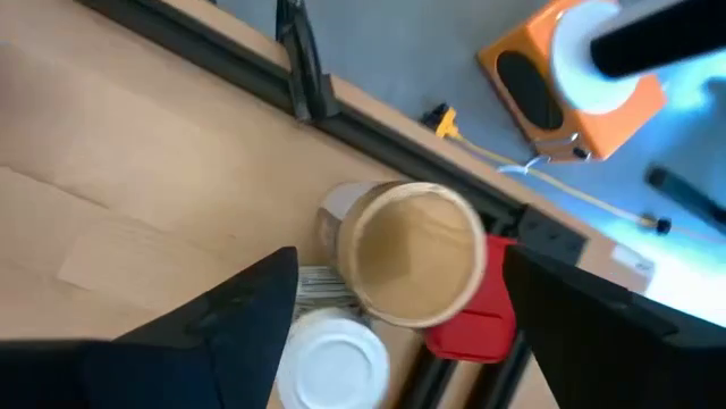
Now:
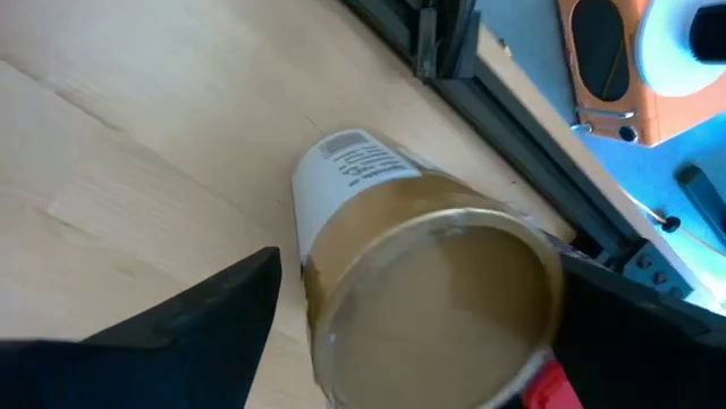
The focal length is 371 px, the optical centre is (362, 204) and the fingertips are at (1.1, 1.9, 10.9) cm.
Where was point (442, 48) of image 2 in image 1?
[310, 99]
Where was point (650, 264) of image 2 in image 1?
[536, 224]
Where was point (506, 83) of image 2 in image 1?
[372, 115]
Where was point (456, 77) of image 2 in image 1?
[328, 116]
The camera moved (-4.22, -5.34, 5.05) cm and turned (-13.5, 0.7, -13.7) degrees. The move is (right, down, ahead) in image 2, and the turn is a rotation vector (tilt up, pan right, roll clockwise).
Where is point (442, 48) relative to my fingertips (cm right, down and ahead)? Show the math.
Match in image 1: (310, 99)
Lens distortion: small
Without the rotation = (310, 99) rotated by (13.5, -0.7, 13.7) degrees = (340, -15)
Parallax in x = 340 - 442 = -102 px
Pixels from centre = 340 - 362 = -22 px
Depth = (focal length * move right - pixels from centre * move ahead) / parallax = (371 * (-4.22) - (-22) * 5.05) / (-102) = (-1565.62 - (-111.1)) / (-102) = -1454.52 / (-102) = 14.3 cm
Right of the camera = (x - centre x) * depth / focal length = (442 - 362) * 14.3 / 371 = 3.1 cm
Down from the camera = (y - centre y) * depth / focal length = (48 - 204) * 14.3 / 371 = -6.0 cm
Offset = (right, down, depth) - fingertips = (3.1, -6.0, 14.3) - (1.1, 1.9, 10.9) = (2.0, -7.9, 3.4) cm
Between the fingers? no
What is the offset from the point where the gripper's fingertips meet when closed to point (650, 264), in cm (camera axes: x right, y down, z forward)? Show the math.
Match in image 1: (536, 224)
Lens distortion: small
Without the rotation = (536, 224) rotated by (13.5, -0.7, 13.7) degrees = (532, 177)
Parallax in x = 532 - 650 = -118 px
Pixels from centre = 532 - 362 = 170 px
Depth = (focal length * move right - pixels from centre * move ahead) / parallax = (371 * (-4.22) - 170 * 5.05) / (-118) = (-1565.62 - 858.5) / (-118) = -2424.12 / (-118) = 20.5 cm
Right of the camera ≈ 16.1 cm
Down from the camera ≈ 3.3 cm
Offset = (right, down, depth) - fingertips = (16.1, 3.3, 20.5) - (1.1, 1.9, 10.9) = (15.0, 1.4, 9.6) cm
Between the fingers? no
